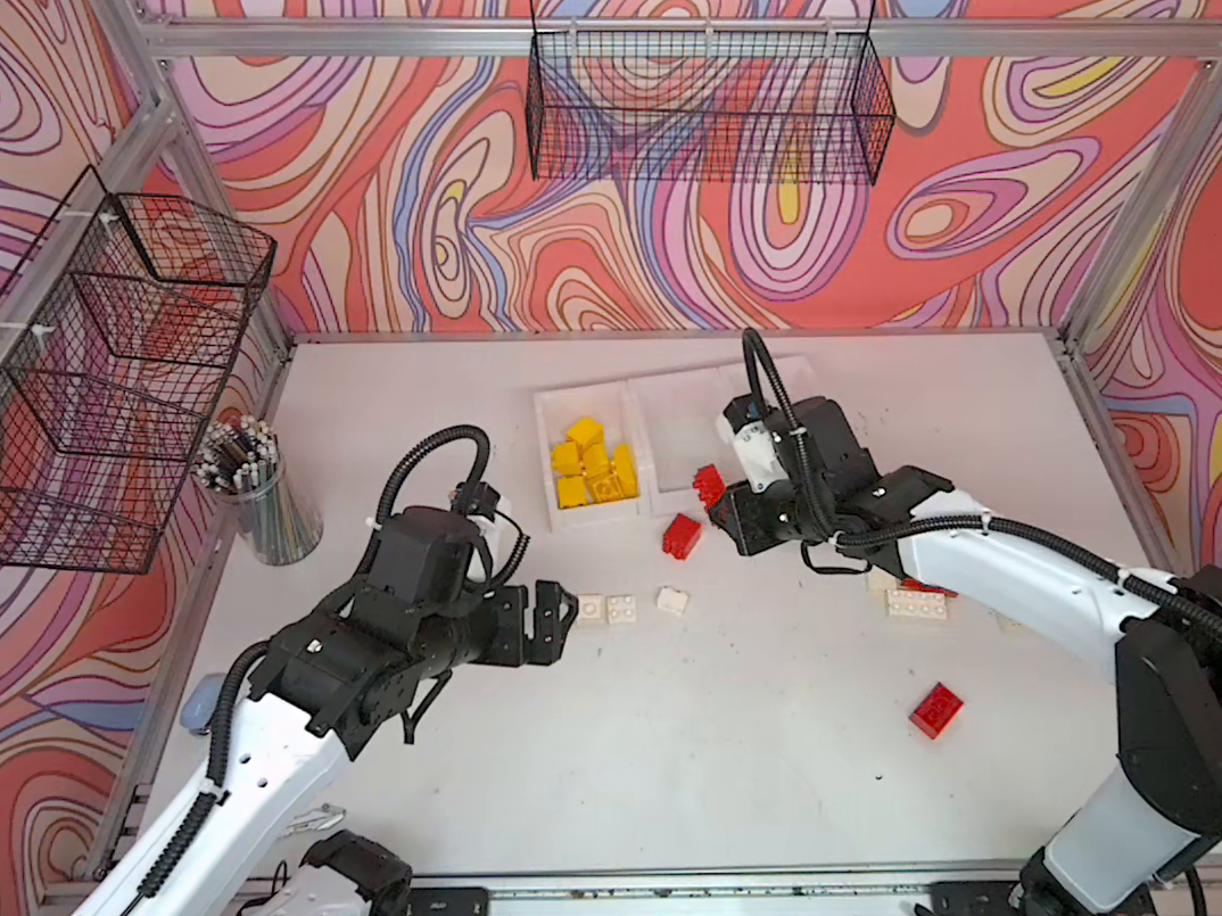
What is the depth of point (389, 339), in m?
1.289
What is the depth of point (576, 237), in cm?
116.6
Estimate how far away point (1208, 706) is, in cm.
45.6
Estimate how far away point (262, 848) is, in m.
0.472
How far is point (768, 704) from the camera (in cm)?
89.1
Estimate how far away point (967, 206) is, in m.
1.139
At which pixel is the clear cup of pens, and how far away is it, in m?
(240, 461), 0.886 m
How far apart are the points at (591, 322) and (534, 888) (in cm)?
76.9
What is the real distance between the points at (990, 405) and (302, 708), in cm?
99.4
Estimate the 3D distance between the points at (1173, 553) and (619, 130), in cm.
88.4
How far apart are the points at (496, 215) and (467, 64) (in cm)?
20.8
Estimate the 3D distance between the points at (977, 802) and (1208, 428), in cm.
52.8
